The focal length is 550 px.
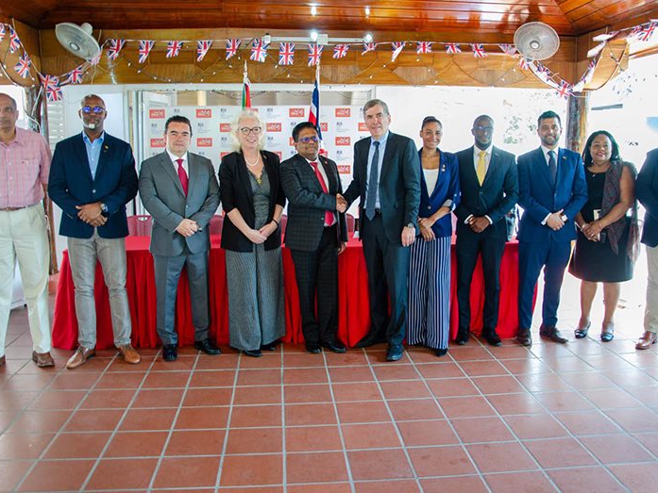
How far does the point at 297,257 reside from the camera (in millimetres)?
3800

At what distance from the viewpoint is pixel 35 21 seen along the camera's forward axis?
211 inches

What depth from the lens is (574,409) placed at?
3.09 m

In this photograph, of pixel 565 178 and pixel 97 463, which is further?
pixel 565 178

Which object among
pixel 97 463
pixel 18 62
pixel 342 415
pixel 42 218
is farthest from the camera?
pixel 18 62

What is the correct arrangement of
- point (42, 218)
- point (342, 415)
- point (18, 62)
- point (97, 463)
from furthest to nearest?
point (18, 62), point (42, 218), point (342, 415), point (97, 463)

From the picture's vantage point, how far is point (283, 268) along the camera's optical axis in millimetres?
4005

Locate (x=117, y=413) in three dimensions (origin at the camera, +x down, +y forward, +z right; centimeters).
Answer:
(93, 307, -117)

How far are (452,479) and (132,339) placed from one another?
2605 mm

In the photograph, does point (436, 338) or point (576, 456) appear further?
point (436, 338)

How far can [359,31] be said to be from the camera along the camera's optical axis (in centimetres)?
574

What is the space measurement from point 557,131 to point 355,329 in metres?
2.05

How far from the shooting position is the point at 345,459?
260 centimetres

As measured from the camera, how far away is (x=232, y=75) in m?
6.33

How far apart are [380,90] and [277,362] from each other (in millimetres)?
3939

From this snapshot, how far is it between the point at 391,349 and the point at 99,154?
235cm

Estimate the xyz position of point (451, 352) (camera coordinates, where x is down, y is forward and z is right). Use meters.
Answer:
(0.77, 4.00, 0.89)

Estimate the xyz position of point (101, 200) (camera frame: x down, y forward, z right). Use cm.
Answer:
(-30, 356, -146)

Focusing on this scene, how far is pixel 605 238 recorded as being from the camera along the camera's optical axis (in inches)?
161

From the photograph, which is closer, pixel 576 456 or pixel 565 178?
pixel 576 456

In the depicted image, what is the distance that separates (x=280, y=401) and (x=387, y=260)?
3.89 ft

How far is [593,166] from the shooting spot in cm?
412

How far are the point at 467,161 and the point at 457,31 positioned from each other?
2.54 m
